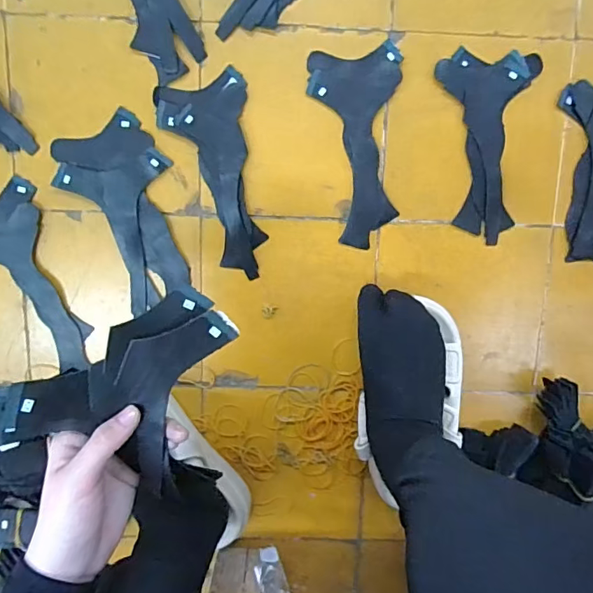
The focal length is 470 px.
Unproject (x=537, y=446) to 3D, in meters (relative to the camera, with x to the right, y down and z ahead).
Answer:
(0.285, 0.177, 0.555)

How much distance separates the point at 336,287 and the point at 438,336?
4.88 inches

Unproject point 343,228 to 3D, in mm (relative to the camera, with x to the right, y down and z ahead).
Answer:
(54, -77, 524)

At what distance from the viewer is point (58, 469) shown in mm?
318

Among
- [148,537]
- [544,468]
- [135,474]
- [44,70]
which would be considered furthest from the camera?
[544,468]

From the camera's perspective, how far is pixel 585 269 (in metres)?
0.53

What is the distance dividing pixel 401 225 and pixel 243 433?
30.9 cm

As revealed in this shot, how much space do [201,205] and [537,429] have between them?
1.582ft

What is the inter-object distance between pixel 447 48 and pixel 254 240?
291mm

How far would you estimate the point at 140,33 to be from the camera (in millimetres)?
475

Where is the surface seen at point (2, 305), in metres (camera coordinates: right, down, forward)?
(-0.328, 0.010, 0.534)

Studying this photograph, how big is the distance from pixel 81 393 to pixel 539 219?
1.592 ft

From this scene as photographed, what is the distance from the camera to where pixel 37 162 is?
0.50 meters

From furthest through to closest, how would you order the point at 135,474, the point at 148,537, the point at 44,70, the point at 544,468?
the point at 544,468 > the point at 44,70 > the point at 148,537 > the point at 135,474

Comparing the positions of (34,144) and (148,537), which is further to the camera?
(34,144)

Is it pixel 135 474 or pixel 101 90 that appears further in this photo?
pixel 101 90

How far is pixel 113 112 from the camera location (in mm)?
493

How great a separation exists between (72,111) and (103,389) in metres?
0.33

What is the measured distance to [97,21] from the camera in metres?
0.47

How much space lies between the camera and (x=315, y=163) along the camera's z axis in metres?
0.51

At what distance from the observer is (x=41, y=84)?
0.48m

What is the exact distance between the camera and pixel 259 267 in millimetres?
532
